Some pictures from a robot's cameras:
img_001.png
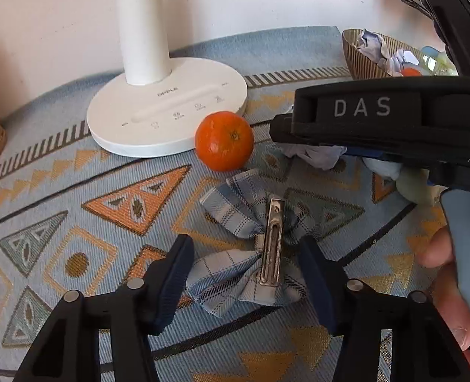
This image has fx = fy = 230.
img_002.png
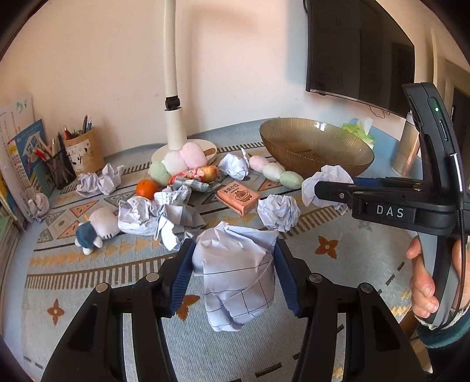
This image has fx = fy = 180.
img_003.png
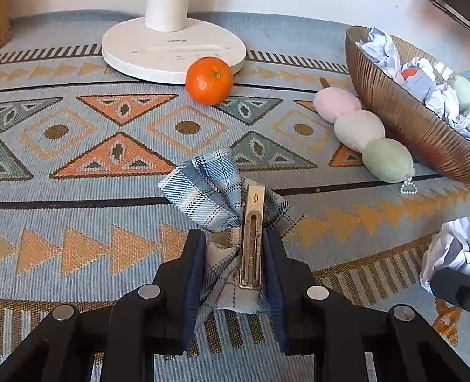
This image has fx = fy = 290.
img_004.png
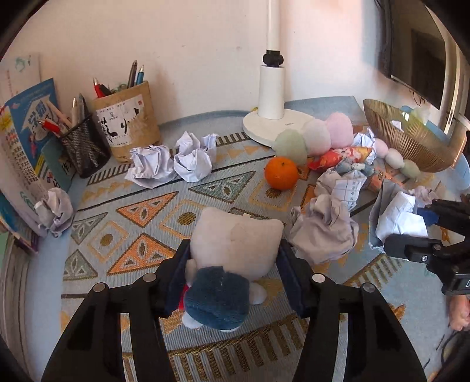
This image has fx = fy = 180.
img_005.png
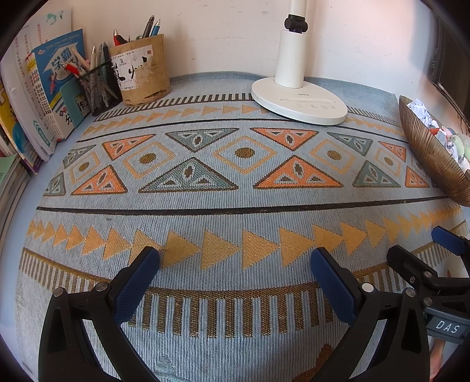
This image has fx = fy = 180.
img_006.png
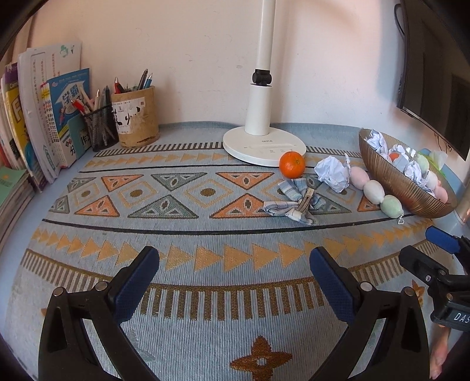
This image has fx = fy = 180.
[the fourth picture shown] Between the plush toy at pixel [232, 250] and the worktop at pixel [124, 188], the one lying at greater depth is the worktop.
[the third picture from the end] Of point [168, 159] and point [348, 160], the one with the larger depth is point [168, 159].
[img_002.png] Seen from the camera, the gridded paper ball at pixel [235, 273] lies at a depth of 9.3 cm.
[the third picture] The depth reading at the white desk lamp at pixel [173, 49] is 25.2 cm.
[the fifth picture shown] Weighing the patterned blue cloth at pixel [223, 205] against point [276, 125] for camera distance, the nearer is the patterned blue cloth at pixel [223, 205].
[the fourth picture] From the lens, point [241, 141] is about 28.4 cm away.
